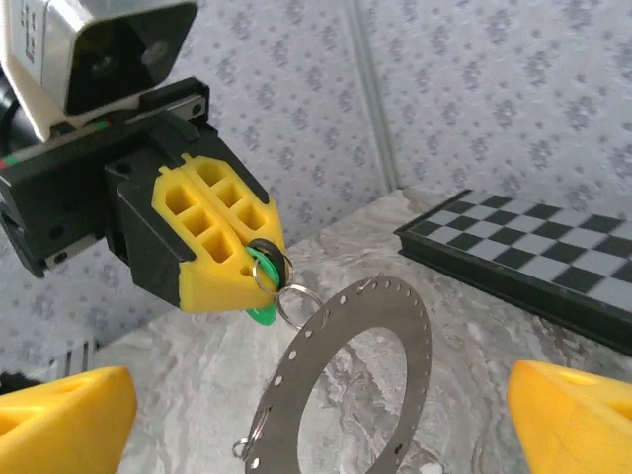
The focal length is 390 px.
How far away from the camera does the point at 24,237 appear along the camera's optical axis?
5.52 inches

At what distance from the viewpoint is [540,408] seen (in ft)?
0.270

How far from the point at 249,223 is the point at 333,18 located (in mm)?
770

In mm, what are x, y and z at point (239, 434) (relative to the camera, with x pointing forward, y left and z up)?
(429, 87, -221)

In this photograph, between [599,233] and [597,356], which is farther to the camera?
[599,233]

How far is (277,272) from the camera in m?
0.154

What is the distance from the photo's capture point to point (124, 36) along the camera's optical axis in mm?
109

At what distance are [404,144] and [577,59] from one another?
40.1 centimetres

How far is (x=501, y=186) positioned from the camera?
69.5cm

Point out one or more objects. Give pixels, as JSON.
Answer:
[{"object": "keyring", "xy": [299, 307]}]

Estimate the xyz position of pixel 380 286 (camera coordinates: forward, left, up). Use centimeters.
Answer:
(19.3, -3.2, -2.5)

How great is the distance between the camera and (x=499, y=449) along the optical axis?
1.093ft

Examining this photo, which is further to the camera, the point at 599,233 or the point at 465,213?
the point at 465,213

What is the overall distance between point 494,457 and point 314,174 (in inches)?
25.46

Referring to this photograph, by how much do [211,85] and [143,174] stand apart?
0.636 m

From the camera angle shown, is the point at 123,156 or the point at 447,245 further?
the point at 447,245

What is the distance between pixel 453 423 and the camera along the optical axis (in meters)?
0.367

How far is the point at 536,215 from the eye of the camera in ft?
1.842
